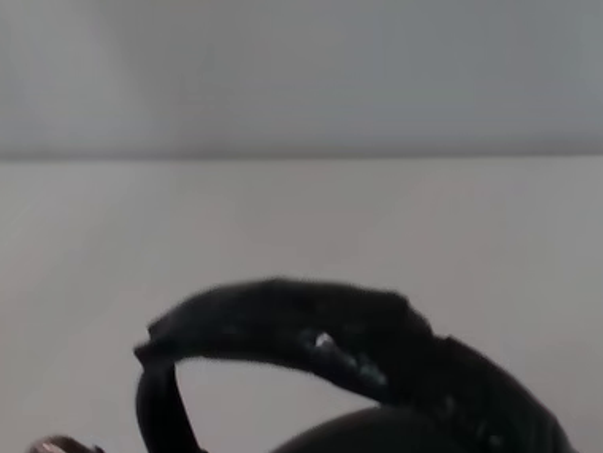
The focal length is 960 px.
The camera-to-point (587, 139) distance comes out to 471 mm.
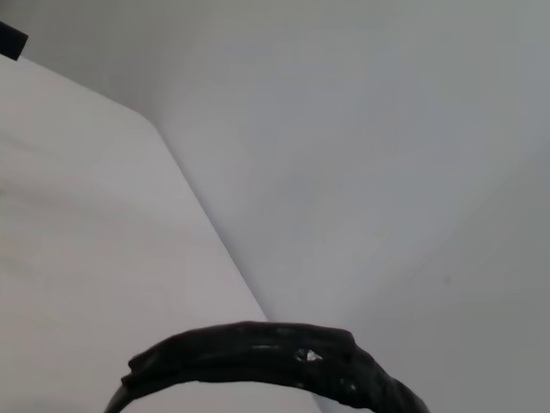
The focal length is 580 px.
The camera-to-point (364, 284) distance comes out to 507 mm.
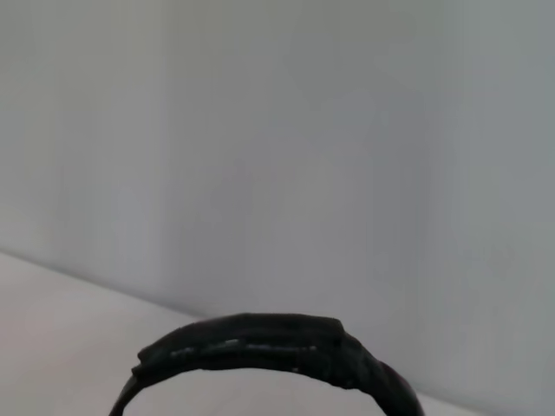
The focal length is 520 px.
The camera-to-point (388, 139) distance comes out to 403 mm.
